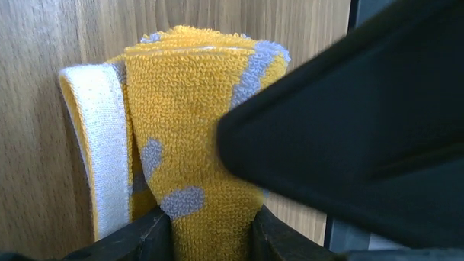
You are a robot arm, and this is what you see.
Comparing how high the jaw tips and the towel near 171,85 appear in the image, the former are lower.
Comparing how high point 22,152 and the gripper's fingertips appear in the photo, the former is higher.
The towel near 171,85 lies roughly 7.3 cm from the fingertips.
